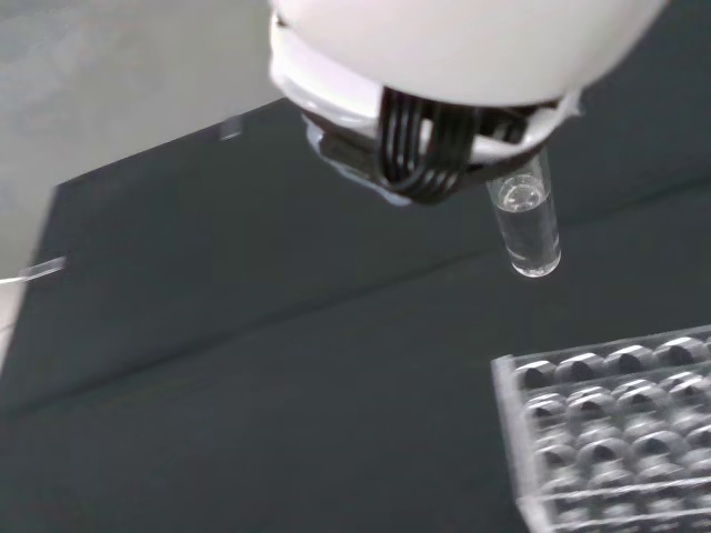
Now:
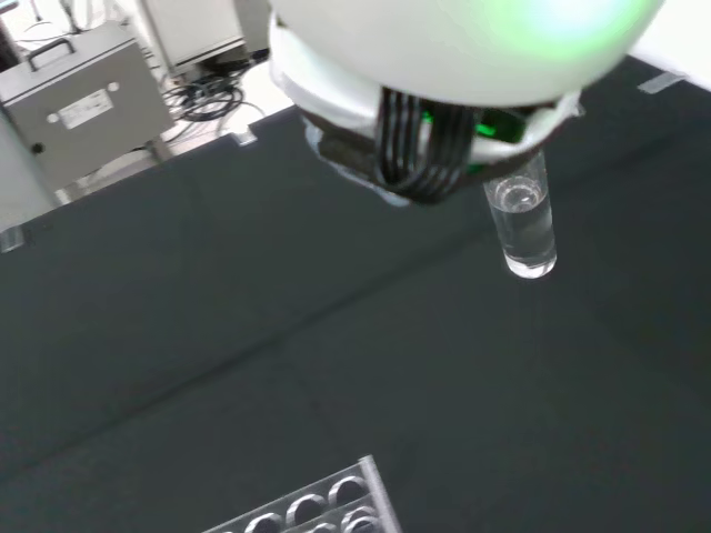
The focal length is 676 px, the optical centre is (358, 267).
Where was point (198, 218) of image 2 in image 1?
[671, 22]
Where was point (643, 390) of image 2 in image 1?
out of view
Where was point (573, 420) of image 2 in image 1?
out of view
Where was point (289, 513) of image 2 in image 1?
out of view
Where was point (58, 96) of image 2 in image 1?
out of view
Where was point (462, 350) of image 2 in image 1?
out of view
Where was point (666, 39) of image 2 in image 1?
out of view
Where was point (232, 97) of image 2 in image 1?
out of view
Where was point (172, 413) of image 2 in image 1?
[673, 211]
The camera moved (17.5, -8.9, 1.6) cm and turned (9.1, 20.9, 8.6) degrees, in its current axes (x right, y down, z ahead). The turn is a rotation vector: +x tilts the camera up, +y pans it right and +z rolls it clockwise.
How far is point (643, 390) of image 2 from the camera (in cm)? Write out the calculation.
Match in image 1: out of view, so can't triangulate
Depth ≈ 45.9 cm
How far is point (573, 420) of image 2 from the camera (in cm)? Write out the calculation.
Match in image 1: out of view, so can't triangulate
Depth ≈ 45.3 cm
